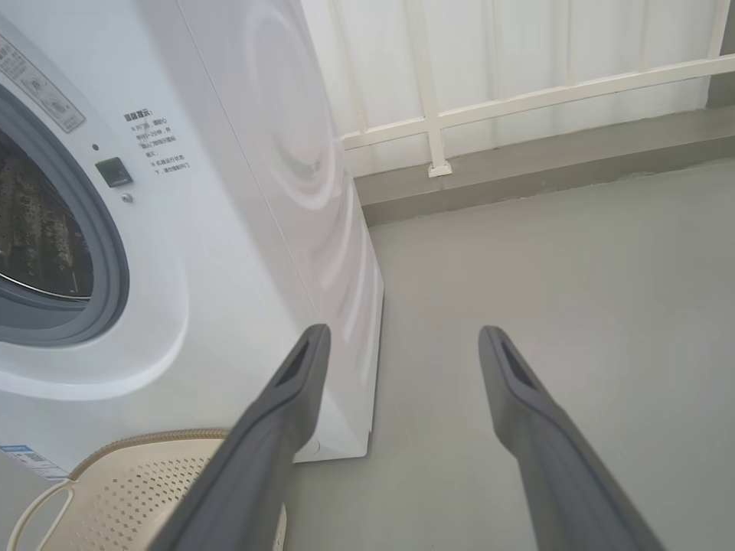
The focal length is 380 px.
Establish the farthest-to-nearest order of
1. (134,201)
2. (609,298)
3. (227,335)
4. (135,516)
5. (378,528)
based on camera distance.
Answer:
(609,298), (135,516), (378,528), (227,335), (134,201)

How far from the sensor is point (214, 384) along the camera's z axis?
45.0 cm

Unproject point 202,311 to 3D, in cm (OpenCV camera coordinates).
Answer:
(-16.4, 3.7, 38.4)

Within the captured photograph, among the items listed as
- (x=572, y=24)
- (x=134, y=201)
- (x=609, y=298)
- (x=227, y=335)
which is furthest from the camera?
(x=572, y=24)

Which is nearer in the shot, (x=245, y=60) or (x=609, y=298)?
(x=245, y=60)

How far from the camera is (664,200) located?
896 mm

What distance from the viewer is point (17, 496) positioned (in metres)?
0.671

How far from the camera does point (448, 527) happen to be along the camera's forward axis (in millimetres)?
442

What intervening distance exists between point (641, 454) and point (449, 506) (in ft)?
0.853

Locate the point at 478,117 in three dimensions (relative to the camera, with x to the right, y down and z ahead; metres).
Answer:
(0.331, -0.472, 1.143)

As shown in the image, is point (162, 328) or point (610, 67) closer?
point (162, 328)

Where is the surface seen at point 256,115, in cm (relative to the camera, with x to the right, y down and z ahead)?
(-10.6, -15.2, 38.0)

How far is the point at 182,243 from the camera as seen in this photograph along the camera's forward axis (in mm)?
341

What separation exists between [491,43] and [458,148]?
1.044 ft

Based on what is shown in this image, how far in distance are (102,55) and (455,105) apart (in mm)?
1069

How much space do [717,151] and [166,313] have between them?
1335 millimetres

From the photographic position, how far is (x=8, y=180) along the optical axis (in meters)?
0.610

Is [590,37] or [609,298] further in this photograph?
[590,37]

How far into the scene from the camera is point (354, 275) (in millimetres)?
635

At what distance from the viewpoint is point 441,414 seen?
1.910ft

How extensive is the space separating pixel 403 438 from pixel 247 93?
494mm

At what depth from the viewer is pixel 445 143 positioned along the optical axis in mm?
1291

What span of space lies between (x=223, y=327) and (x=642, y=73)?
124.9cm
